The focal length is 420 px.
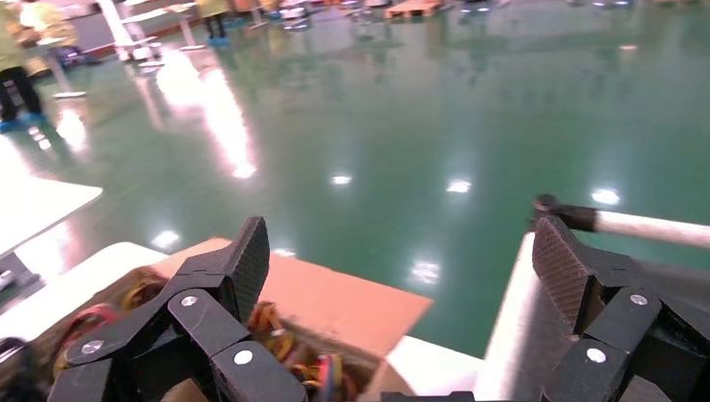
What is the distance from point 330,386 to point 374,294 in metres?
0.168

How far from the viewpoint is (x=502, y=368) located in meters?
0.363

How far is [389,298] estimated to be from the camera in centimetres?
51.9

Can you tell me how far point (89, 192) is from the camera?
1.445 meters

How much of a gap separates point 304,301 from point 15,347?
12.51 inches

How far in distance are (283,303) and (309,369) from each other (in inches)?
3.88

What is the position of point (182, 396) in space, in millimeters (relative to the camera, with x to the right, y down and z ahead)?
(-174, 197, 423)

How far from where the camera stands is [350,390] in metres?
0.396

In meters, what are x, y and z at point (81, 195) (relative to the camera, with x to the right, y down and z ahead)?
(-0.919, -0.018, 1.435)

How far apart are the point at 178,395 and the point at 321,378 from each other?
0.154 meters

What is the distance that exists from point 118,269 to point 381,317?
828 millimetres

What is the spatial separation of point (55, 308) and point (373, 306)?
2.685ft

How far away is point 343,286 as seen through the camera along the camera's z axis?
544mm

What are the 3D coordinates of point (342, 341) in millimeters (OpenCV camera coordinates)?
(-13, 144, 427)

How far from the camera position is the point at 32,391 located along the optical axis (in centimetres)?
44.2

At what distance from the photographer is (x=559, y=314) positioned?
473mm

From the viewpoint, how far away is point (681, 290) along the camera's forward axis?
473 mm

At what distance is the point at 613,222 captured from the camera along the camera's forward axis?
502 mm
